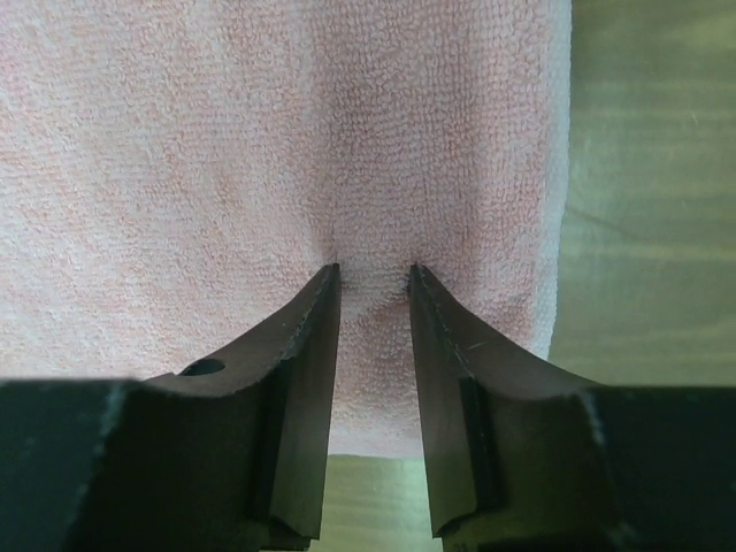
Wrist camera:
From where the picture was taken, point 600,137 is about 13.7 cm away.
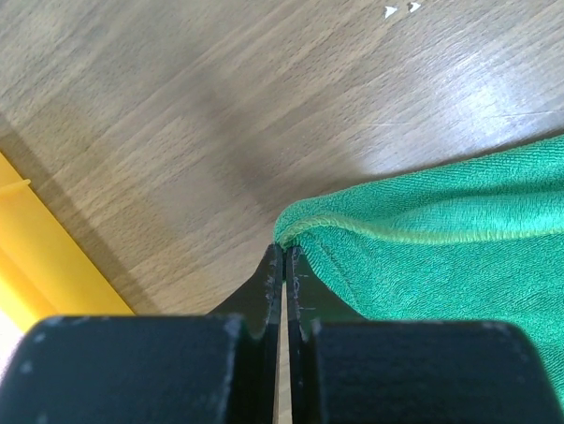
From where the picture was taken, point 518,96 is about 16.0 cm away.
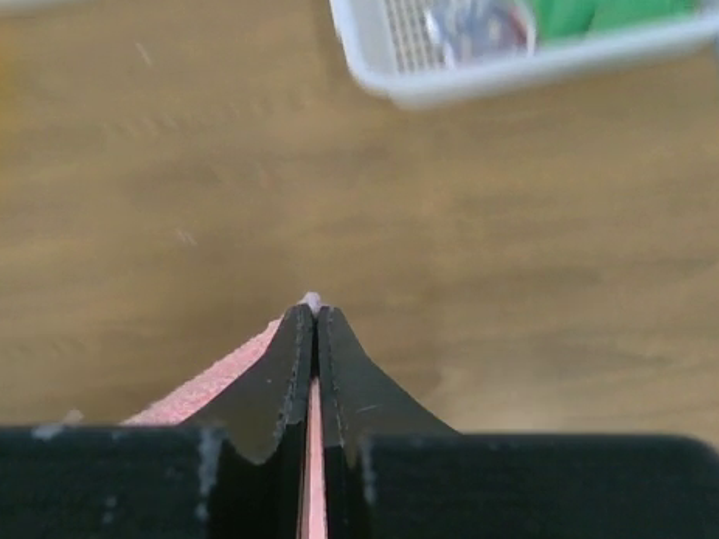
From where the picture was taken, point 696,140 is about 54.6 cm away.
